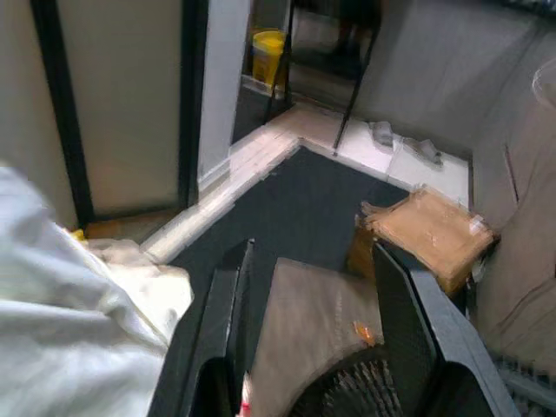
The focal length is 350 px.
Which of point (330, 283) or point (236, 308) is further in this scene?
point (330, 283)

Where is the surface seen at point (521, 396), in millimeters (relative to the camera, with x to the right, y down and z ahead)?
(187, 148, 269)

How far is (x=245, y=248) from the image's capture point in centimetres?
10.1

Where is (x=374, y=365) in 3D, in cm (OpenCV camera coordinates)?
(8.9, 14.8, 32.2)

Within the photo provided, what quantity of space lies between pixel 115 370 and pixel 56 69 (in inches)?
26.94

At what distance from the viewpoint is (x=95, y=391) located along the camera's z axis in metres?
0.205

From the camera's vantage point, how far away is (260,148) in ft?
4.741

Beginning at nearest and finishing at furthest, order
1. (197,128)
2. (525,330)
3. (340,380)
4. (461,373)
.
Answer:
(461,373)
(340,380)
(525,330)
(197,128)

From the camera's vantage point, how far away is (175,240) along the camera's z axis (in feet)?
3.336

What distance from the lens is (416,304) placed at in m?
0.077

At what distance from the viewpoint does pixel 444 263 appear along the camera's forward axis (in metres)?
0.896

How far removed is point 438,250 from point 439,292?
0.938 metres

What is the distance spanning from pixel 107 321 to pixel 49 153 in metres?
0.679

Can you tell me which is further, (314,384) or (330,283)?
(330,283)

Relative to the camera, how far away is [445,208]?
1.065m

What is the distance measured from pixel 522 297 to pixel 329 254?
0.503 meters

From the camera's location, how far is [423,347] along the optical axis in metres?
0.072

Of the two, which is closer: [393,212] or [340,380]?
[340,380]

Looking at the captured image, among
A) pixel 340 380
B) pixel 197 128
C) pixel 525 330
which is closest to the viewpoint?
pixel 340 380

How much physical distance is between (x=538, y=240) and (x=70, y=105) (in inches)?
42.73

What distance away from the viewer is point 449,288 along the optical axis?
2.898 ft

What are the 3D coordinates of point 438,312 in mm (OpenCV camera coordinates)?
(34, 23, 74)

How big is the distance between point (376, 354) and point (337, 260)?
2.539 feet
